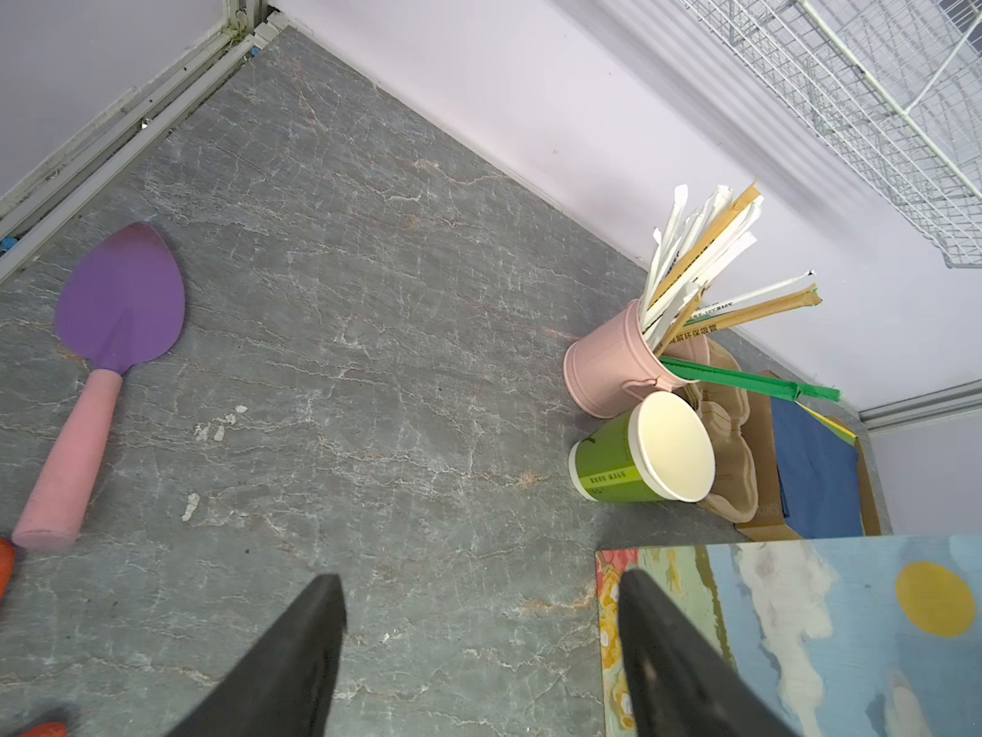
Q: Compared with the purple trowel, is the green paper cup on the right or the left in the picture?
A: right
Q: On screen, is the green paper cup positioned down or up compared with the purple trowel?
A: down
Q: Would the green paper cup turn out too wide for fingers spreading to 4 cm?
A: Yes
